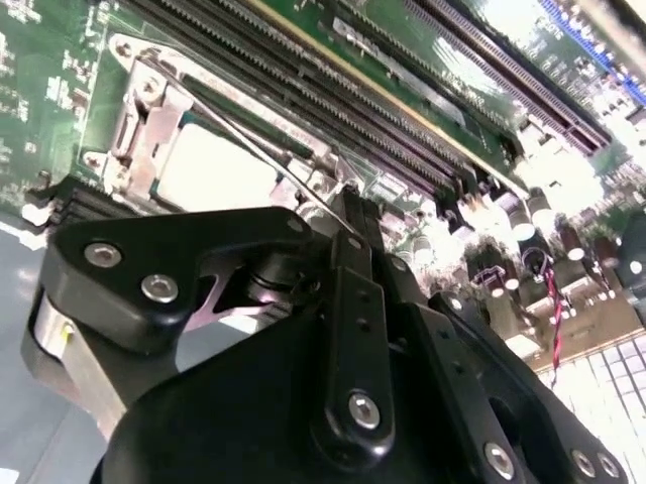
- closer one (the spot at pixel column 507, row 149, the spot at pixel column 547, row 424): spot at pixel column 547, row 424
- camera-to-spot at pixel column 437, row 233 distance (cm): 17.6
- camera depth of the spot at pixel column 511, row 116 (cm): 13.5
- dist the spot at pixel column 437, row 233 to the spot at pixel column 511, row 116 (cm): 5.8
